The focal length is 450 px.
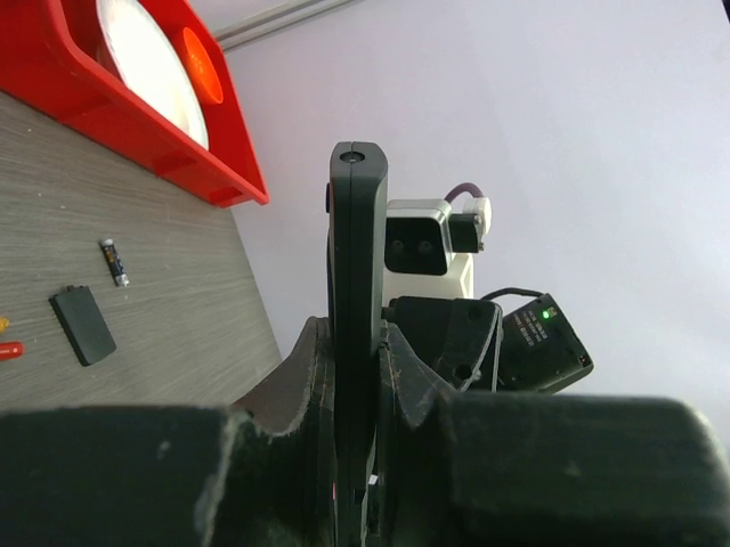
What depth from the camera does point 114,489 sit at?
0.100 ft

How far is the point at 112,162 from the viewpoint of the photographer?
0.451 meters

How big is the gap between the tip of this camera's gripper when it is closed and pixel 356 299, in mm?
48

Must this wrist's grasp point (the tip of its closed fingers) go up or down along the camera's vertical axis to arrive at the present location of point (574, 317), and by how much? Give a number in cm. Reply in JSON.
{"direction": "down", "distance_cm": 5.4}

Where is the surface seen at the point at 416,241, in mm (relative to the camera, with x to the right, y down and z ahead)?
(30, -20, 261)

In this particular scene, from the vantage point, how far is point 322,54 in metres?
0.799

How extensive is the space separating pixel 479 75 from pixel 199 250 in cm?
56.4

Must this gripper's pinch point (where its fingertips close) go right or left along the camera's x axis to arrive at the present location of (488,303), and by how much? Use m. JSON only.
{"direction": "right", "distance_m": 0.066}

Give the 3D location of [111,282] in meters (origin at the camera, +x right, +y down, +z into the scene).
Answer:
(-0.222, 0.005, 0.386)

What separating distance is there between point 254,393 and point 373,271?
0.118 ft

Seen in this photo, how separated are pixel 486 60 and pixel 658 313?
0.538 metres

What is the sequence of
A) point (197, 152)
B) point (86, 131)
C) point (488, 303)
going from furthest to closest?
point (197, 152)
point (86, 131)
point (488, 303)

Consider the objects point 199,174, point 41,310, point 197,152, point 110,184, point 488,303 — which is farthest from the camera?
point 199,174

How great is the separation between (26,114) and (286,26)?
56.2 cm

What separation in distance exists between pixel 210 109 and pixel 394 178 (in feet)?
1.066

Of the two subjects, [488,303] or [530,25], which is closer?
[488,303]

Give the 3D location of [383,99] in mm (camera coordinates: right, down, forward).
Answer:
(32, -314, 795)

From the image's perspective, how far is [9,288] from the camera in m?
0.284

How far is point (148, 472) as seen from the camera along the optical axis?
31 mm

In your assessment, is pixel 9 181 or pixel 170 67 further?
pixel 170 67

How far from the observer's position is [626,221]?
2.548ft

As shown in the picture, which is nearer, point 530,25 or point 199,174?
point 199,174

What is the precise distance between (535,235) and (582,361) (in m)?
0.541

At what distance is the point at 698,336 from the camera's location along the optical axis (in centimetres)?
77.2

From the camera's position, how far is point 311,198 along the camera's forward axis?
2.628 feet

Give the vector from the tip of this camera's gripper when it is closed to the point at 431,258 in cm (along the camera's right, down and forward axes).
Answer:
(4.2, -2.9, 11.5)

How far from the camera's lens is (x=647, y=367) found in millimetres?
778
